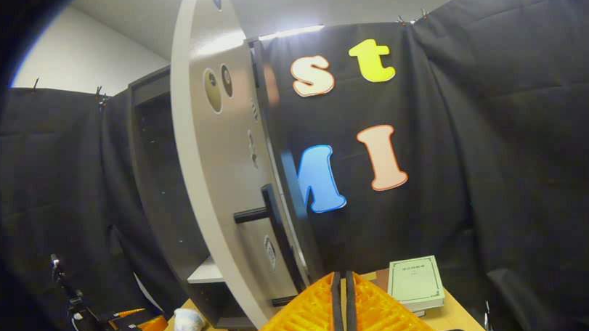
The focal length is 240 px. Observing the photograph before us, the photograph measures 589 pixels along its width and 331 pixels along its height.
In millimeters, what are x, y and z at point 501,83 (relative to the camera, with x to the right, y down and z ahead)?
(718, -366, 530)

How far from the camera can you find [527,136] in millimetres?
468

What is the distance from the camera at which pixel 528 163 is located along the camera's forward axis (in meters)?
0.477

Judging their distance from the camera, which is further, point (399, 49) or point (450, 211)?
point (399, 49)

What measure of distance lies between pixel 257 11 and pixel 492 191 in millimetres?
1503

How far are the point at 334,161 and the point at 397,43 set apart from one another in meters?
0.786

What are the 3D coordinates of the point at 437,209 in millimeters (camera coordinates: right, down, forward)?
(600, 210, 823)

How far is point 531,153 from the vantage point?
0.460 meters

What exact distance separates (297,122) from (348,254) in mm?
649

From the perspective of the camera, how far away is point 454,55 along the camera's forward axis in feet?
2.346

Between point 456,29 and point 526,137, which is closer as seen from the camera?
point 526,137

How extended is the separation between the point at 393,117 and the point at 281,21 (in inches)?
32.34

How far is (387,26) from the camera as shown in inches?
37.75

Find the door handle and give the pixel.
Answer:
(277,218)

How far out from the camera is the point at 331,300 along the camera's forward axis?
0.095 meters

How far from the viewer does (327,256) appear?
87.3 cm

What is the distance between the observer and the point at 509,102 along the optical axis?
51.8 cm
